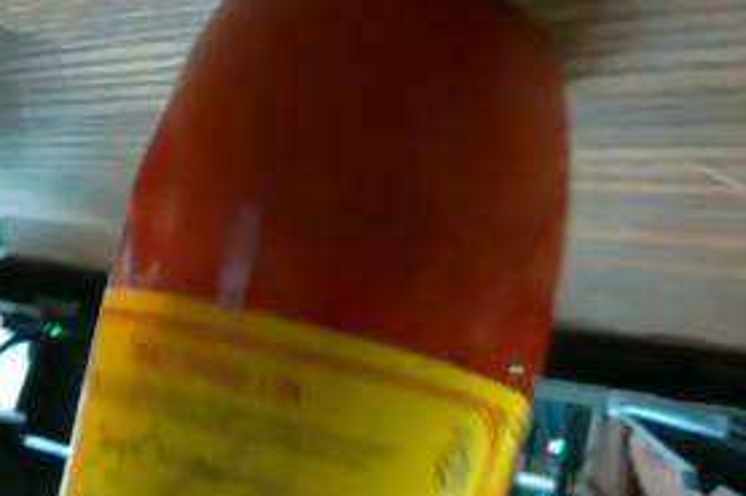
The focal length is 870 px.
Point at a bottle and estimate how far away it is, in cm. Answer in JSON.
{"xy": [328, 304], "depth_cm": 9.4}
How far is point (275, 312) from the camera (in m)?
0.095
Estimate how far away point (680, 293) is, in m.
0.238
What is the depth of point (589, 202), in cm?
18.5
